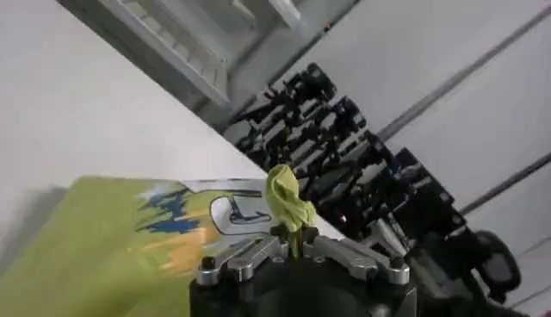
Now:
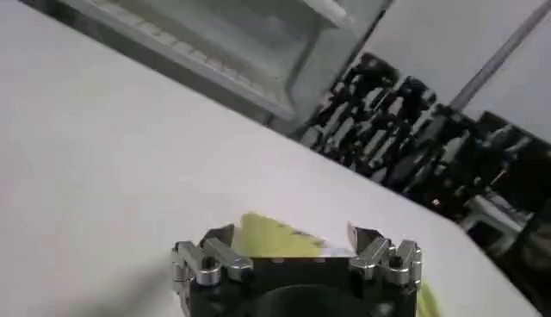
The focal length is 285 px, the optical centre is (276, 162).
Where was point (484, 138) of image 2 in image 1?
[395, 170]
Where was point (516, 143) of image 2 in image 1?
[420, 180]
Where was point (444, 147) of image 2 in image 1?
[363, 171]
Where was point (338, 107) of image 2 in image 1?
[276, 107]
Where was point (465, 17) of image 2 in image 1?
[406, 59]
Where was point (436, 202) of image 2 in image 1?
[343, 218]
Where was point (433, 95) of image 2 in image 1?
[363, 119]
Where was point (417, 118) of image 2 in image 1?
[345, 137]
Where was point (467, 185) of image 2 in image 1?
[373, 208]
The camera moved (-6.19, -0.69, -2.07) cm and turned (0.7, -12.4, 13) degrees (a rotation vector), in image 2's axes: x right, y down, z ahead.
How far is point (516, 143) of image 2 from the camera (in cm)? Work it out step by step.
Match in image 1: (420, 180)
Lens distortion: small
With the camera's turn undone = (420, 180) rotated by (-0.7, 12.4, -13) degrees = (509, 141)
Disparity in x = 509 - 516 = -7 px, too small to triangulate
Depth by eye: about 155.4 cm
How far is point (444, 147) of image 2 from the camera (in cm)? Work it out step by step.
Match in image 1: (363, 171)
Lens distortion: small
With the camera's turn undone = (363, 171) rotated by (-0.7, 12.4, -13) degrees = (436, 146)
Disparity in x = 436 - 444 = -8 px, too small to triangulate
Depth by eye: about 141.2 cm
